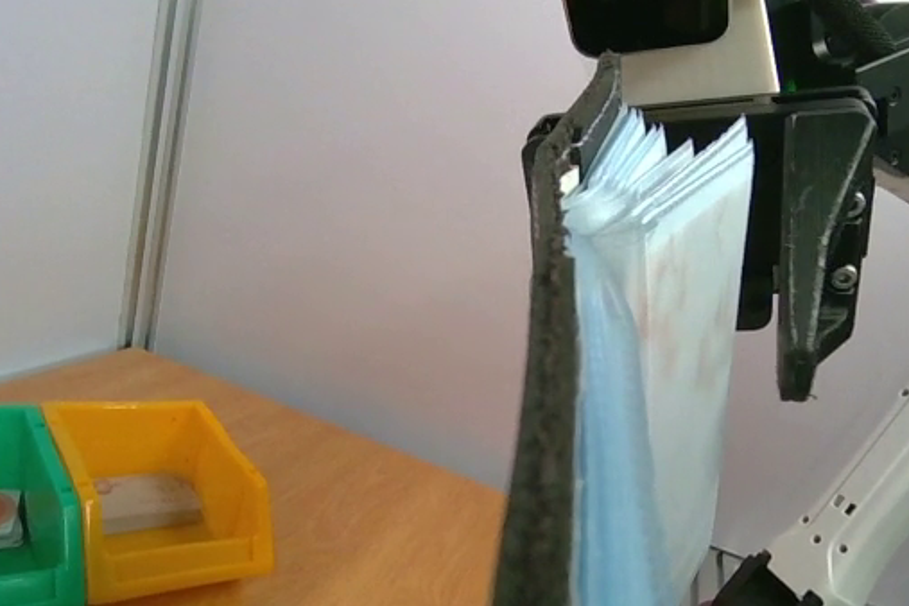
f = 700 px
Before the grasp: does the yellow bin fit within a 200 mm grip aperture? yes
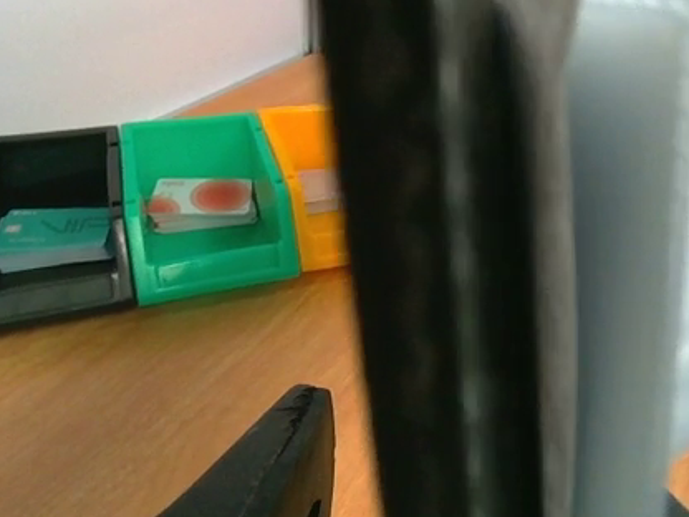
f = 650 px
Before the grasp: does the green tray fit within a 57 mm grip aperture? no
